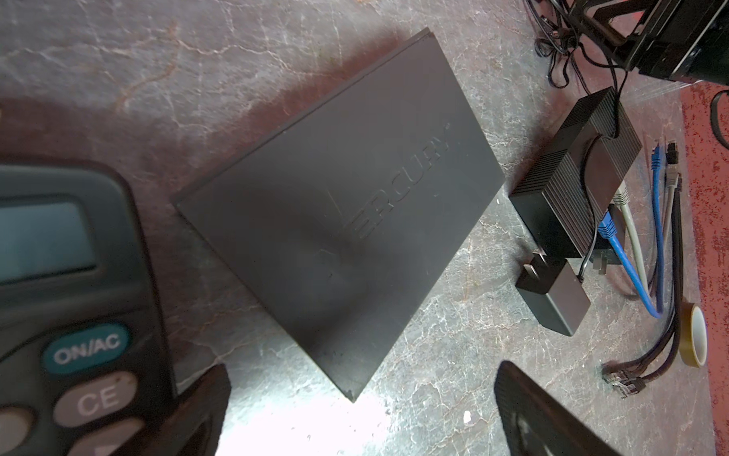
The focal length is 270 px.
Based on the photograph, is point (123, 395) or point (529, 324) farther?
point (529, 324)

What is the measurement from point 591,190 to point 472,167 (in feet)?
0.473

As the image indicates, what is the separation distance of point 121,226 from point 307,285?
0.198 ft

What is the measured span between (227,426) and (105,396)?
0.051 m

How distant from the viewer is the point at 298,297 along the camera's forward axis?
0.107m

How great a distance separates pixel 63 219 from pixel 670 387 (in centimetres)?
64.4

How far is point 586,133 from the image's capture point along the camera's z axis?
240 millimetres

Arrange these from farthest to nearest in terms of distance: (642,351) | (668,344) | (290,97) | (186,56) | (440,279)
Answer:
(668,344) → (642,351) → (440,279) → (290,97) → (186,56)

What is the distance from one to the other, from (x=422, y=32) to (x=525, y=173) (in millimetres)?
155

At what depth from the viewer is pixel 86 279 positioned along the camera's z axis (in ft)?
0.241

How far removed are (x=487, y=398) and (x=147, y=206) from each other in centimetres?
22.9

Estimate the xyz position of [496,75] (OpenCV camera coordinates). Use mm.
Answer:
(114, -123, 233)

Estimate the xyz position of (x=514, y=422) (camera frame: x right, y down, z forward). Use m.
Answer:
(0.046, 0.055, 0.084)

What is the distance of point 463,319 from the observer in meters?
0.190

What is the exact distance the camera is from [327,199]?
116mm

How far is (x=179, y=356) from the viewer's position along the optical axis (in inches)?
4.19

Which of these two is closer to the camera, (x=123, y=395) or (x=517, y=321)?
(x=123, y=395)

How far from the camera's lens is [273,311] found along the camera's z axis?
10.1cm

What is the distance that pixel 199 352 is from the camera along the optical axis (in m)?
0.110

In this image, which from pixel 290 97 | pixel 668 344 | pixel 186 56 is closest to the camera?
pixel 186 56

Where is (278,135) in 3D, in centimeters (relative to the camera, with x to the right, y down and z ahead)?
(-3.4, -3.4, 10.6)

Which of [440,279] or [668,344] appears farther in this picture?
[668,344]

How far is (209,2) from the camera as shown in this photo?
0.121 metres
